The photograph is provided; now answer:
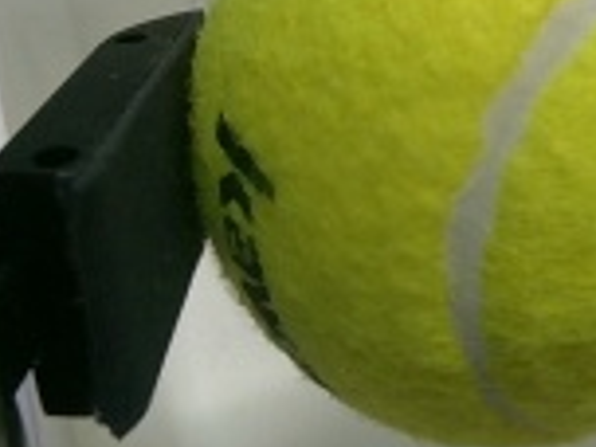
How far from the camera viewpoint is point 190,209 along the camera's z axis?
10.3 centimetres

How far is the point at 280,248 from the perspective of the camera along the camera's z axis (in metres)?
0.086

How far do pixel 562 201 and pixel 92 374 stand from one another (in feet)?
0.154

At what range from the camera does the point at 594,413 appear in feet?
0.271

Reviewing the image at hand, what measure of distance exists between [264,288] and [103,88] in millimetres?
27

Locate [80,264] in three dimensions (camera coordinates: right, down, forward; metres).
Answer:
(-0.019, 0.003, 0.081)

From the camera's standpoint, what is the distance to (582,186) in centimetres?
7.0

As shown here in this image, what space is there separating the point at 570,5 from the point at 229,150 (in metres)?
0.038

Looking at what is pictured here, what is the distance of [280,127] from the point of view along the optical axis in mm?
82

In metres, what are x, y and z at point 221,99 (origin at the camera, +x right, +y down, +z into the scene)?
(-0.007, -0.013, 0.089)

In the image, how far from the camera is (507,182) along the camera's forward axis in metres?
0.071

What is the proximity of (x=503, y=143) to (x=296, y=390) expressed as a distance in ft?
0.473

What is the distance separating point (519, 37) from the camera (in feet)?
0.226

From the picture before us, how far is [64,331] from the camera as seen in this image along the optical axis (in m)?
0.085

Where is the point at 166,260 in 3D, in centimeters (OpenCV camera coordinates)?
(-1.4, 0.4, 9.6)

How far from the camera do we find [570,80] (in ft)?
0.223

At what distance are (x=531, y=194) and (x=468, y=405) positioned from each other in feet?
0.080

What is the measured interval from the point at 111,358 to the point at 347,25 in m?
0.038
